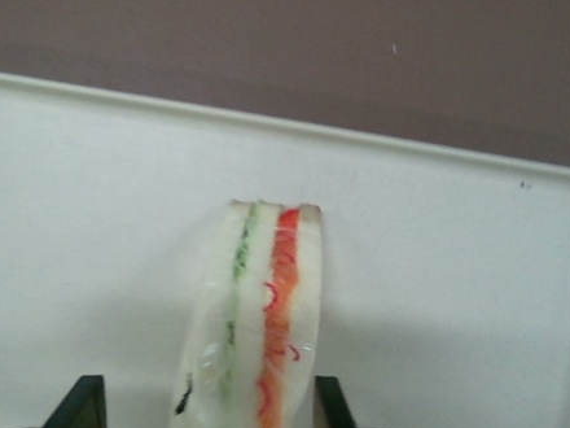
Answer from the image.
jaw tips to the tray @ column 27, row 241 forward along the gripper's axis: 10 centimeters.
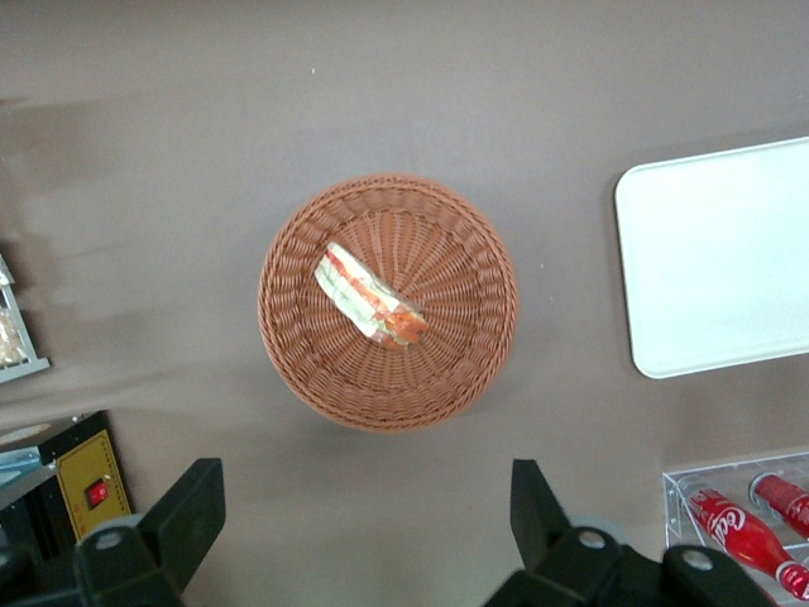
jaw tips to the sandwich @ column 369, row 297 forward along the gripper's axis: 34 centimeters.
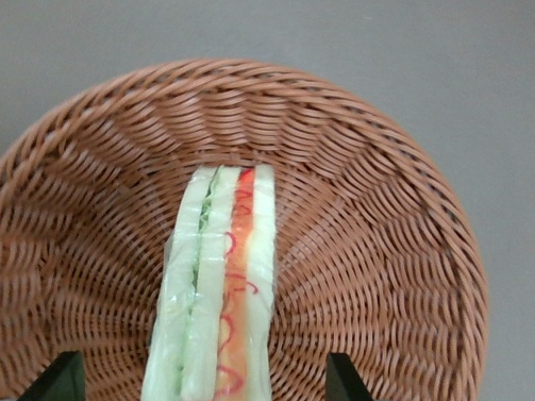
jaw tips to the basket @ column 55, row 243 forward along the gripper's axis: 9 centimeters.
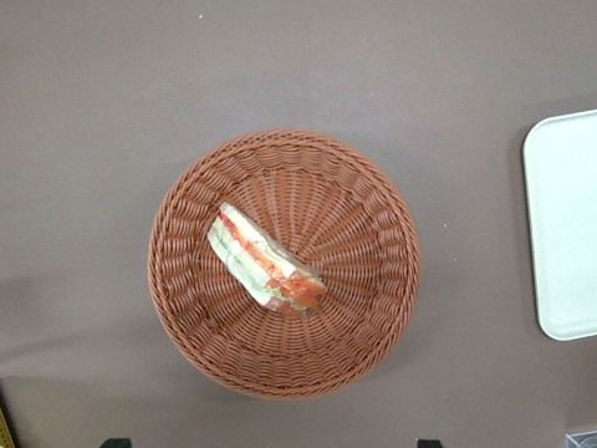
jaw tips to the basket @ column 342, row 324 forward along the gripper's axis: 41 centimeters.
